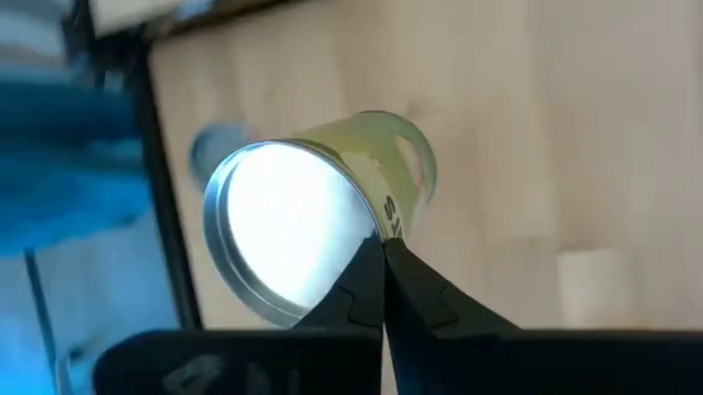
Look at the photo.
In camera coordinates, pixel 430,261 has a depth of 28.7 centimeters.
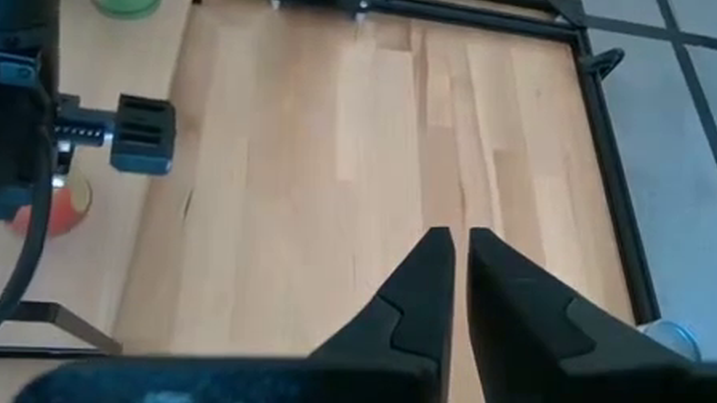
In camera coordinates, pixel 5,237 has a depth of 43.3 centimeters.
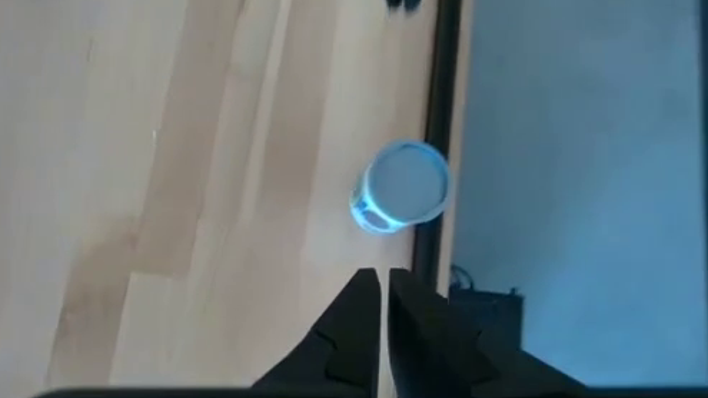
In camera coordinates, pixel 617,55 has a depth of 157.5 centimeters.
